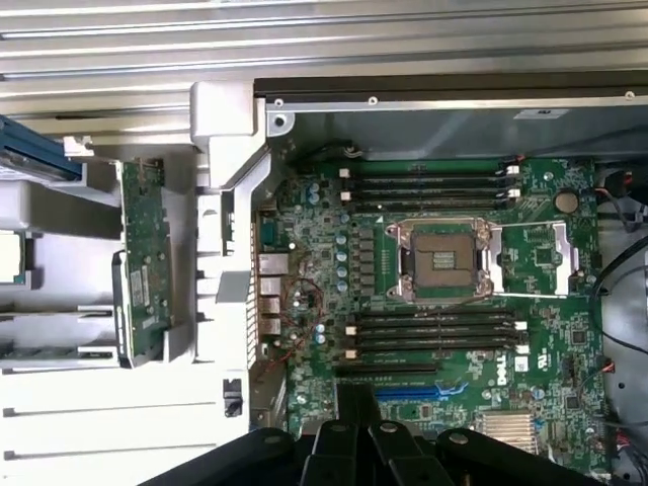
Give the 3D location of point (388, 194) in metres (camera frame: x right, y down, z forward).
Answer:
(0.059, -0.048, 0.361)

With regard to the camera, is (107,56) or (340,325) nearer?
(340,325)

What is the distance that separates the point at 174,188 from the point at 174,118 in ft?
0.253

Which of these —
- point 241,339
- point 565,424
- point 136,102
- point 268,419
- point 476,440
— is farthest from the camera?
point 136,102

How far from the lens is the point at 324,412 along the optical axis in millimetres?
356

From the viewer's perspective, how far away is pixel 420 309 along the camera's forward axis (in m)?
0.358

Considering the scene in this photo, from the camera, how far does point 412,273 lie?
1.172 ft

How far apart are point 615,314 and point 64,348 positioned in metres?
0.513

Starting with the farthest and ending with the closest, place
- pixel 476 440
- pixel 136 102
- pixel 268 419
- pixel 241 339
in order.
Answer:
pixel 136 102 > pixel 268 419 > pixel 241 339 > pixel 476 440

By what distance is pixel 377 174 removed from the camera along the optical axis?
36.2 cm

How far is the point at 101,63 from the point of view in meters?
0.387

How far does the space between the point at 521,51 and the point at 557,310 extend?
0.814ft

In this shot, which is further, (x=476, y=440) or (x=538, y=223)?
(x=538, y=223)

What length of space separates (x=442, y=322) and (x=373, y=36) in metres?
0.279

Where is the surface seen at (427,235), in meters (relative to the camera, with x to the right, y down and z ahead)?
(0.094, -0.011, 0.360)

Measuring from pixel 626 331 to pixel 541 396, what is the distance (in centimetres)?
10.8

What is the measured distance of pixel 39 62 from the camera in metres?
0.387

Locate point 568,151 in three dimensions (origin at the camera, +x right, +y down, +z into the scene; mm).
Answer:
(210, -83, 339)

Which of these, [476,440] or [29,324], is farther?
[29,324]

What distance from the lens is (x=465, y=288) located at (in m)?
0.358

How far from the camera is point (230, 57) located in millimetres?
385

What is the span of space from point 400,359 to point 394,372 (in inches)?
0.48

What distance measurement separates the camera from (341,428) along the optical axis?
108 millimetres
